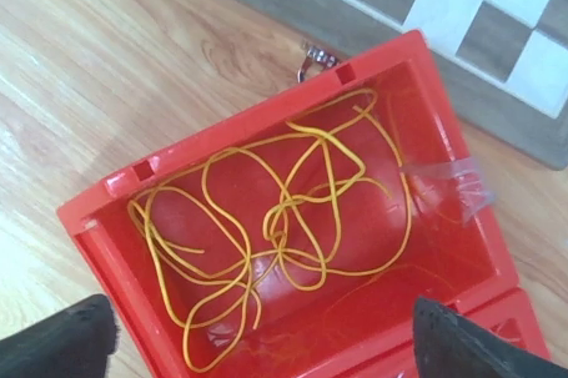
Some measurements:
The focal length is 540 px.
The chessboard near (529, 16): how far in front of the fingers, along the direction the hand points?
7.0 in
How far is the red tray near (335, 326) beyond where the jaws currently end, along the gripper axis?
2.4 in
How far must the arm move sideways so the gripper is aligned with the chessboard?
Right by 5.1 in
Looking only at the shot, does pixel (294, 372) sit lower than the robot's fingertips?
Yes
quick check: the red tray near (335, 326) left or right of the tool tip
Right
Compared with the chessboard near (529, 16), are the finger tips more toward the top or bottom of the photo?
Bottom
